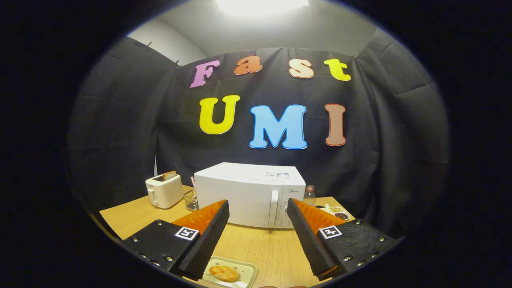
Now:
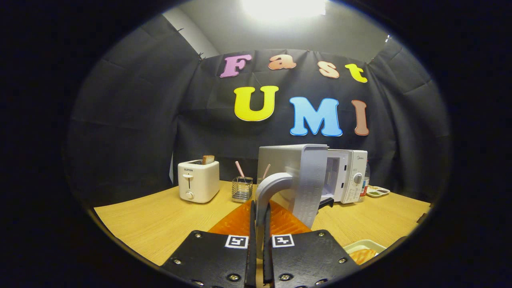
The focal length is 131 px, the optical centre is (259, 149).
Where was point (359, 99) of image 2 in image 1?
[337, 102]
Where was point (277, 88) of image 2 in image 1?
[238, 97]
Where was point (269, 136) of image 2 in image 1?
[231, 149]
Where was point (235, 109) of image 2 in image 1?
[200, 121]
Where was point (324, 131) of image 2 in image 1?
[285, 143]
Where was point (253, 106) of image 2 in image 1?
[215, 119]
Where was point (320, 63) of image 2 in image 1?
[292, 61]
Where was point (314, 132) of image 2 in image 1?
[274, 144]
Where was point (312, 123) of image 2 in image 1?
[273, 135]
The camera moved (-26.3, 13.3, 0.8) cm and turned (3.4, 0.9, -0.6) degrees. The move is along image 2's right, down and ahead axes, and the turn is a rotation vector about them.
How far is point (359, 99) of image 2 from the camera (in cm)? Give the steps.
In image 1: (337, 102)
Lens distortion: too large to triangulate
Depth by eye ≈ 69.4 cm
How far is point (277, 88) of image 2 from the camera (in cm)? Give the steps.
In image 1: (238, 97)
Lens distortion: too large to triangulate
Depth by eye ≈ 80.9 cm
